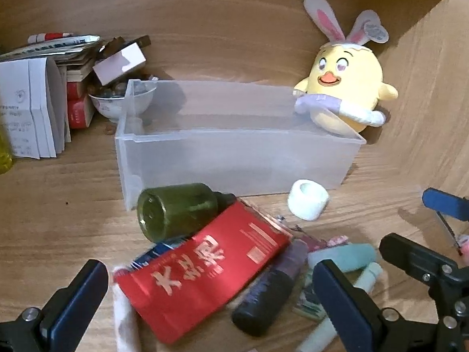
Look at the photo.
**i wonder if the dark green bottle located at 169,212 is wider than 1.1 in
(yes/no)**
Yes.

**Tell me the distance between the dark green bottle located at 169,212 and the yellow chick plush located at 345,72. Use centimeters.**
36.4

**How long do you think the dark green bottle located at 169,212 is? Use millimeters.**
76

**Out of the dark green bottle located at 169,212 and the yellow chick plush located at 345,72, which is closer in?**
dark green bottle

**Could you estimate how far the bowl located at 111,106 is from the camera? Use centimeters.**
31.0

